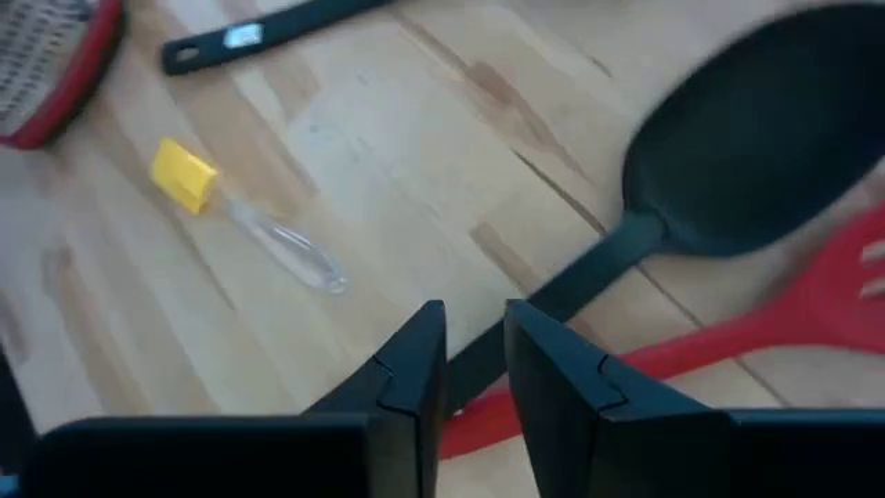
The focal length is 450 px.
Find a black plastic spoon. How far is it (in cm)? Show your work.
Pixel: (754, 144)
Edges: (667, 98), (769, 242)
Size in the image = √((769 − 667)² + (242 − 98)²) = 176 px
Physical size ≈ 6.6 cm
Distance = focal length × physical size / size in the image = 450 × 6.6 / 176 = 16.9 cm
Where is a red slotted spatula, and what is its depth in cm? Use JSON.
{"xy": [830, 296], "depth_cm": 15.7}
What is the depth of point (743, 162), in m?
0.17
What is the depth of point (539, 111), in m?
0.22
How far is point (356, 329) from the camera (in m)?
0.23
